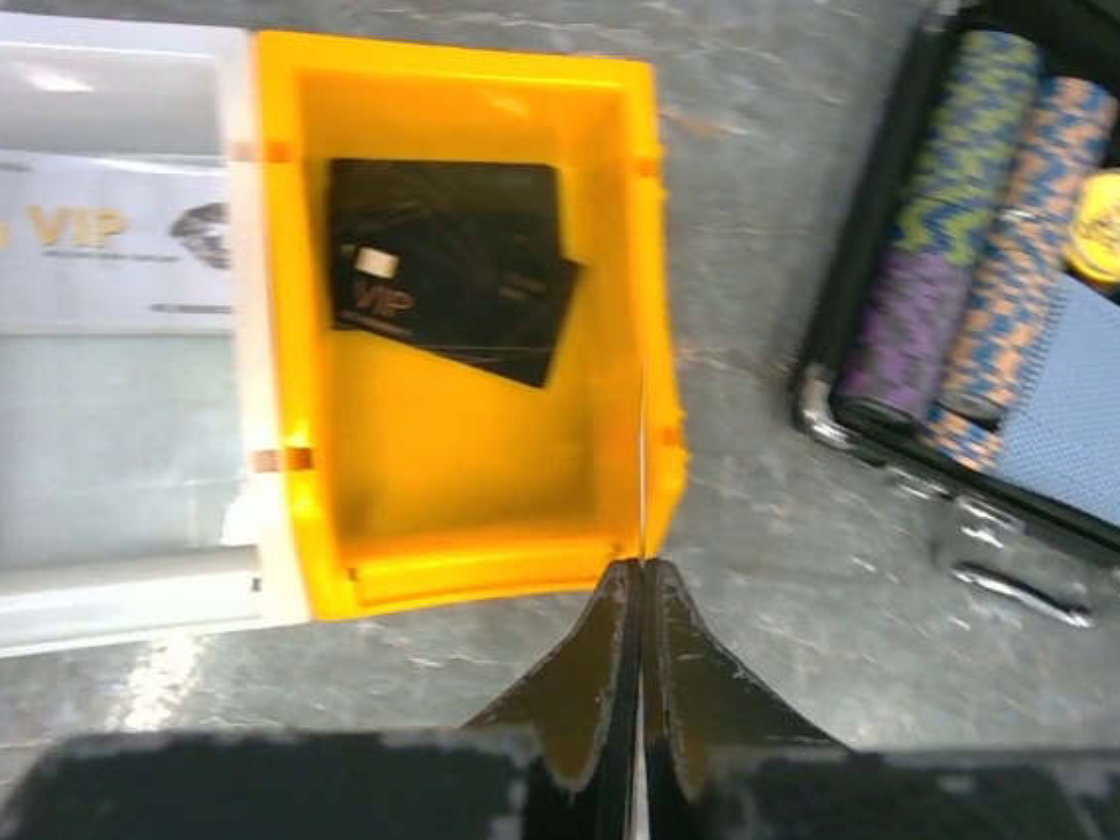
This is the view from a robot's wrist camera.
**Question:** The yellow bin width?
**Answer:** 0.118 metres.

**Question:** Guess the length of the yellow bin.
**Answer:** 0.178 metres.

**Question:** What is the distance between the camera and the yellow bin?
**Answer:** 0.337 metres.

